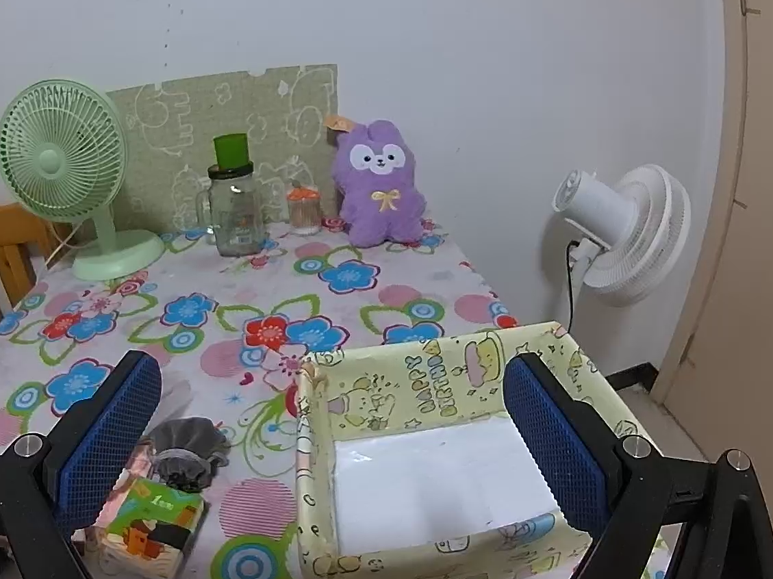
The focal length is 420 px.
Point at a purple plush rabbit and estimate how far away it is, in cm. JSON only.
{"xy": [374, 164], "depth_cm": 66.3}
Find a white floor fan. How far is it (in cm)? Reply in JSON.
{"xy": [636, 222], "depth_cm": 62.3}
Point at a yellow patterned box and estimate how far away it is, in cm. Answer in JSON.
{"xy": [411, 387], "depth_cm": 28.2}
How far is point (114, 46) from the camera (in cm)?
63.5
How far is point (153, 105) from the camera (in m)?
0.686
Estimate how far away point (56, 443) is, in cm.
6.3
